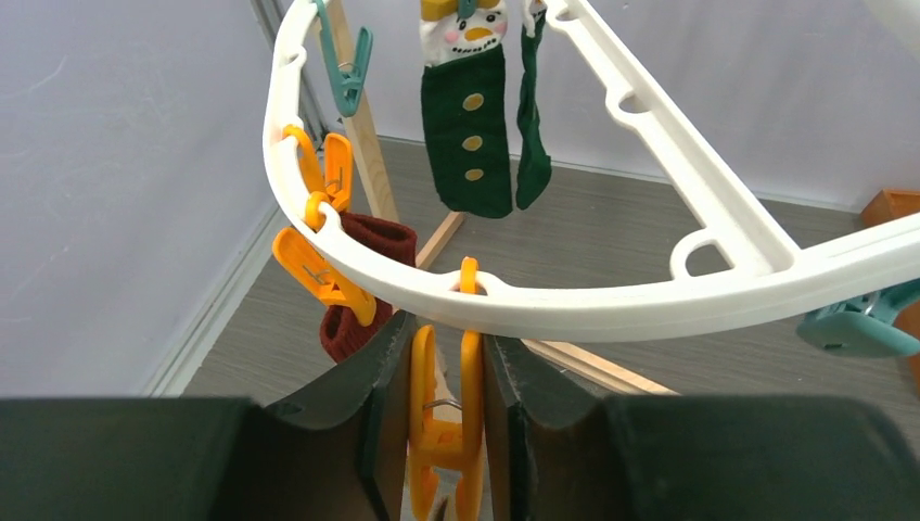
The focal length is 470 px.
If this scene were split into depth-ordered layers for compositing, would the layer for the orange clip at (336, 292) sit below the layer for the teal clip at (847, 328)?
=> yes
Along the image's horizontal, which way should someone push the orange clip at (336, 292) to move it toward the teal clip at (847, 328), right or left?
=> right
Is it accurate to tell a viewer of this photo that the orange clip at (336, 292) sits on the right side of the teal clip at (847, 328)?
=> no
